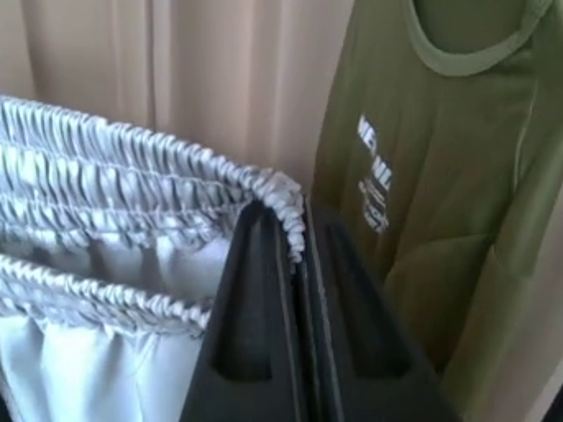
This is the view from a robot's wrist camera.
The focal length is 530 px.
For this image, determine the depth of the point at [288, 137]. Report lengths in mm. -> 665 mm from the camera.
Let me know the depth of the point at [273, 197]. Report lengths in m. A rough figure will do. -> Looks like 0.12 m.
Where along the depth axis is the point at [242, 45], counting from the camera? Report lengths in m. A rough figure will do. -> The camera is 0.63 m from the point at [242, 45].
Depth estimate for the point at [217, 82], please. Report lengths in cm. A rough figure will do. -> 65 cm or so.
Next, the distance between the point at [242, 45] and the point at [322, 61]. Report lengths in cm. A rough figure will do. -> Straight line: 10 cm.
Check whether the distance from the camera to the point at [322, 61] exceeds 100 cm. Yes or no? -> no
